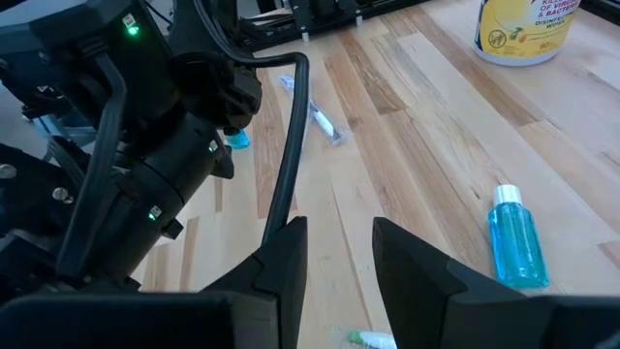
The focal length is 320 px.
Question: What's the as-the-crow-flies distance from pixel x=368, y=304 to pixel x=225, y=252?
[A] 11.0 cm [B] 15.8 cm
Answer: B

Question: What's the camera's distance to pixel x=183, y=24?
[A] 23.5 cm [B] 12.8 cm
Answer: A

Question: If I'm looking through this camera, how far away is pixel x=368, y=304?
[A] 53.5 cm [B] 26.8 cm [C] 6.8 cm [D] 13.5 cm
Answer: B

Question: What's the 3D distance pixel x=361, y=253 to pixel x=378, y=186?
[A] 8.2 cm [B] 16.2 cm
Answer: A

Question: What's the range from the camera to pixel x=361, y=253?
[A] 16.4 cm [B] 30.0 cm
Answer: B

